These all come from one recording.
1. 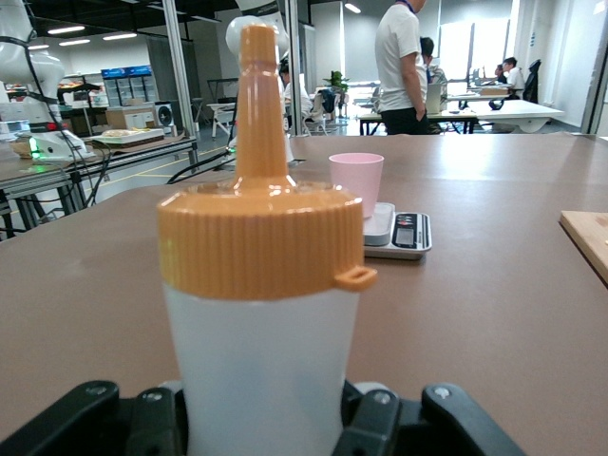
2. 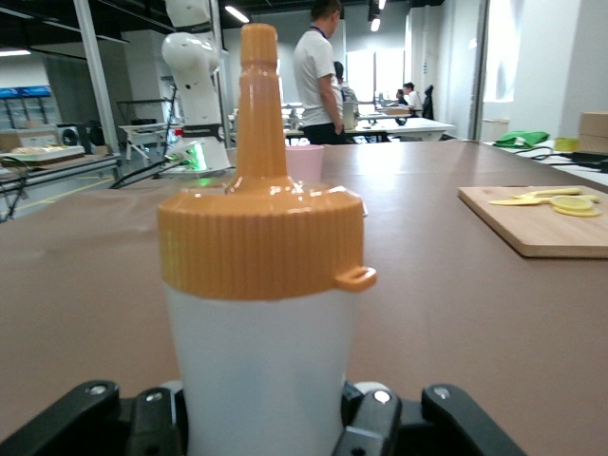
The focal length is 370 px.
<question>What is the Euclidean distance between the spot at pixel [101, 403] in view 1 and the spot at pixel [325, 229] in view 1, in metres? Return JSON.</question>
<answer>{"result_m": 0.076}</answer>
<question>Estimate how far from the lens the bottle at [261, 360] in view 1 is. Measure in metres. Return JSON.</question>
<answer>{"result_m": 0.081}</answer>
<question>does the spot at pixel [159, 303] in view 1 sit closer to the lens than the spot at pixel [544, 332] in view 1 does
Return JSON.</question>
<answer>{"result": false}</answer>
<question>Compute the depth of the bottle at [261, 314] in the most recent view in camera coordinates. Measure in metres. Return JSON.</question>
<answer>{"result_m": 0.076}</answer>
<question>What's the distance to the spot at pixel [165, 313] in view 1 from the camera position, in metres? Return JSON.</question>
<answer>{"result_m": 0.394}</answer>
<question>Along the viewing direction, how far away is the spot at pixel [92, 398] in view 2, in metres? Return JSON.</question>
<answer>{"result_m": 0.096}</answer>
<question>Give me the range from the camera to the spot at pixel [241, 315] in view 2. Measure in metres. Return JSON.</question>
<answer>{"result_m": 0.076}</answer>
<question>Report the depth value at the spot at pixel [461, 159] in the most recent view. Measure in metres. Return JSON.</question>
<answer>{"result_m": 1.226}</answer>
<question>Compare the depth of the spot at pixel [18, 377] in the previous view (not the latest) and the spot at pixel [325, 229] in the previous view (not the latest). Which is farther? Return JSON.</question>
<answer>{"result": "spot at pixel [18, 377] in the previous view (not the latest)"}</answer>
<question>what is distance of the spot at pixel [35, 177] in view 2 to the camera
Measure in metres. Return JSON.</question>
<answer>{"result_m": 1.470}</answer>
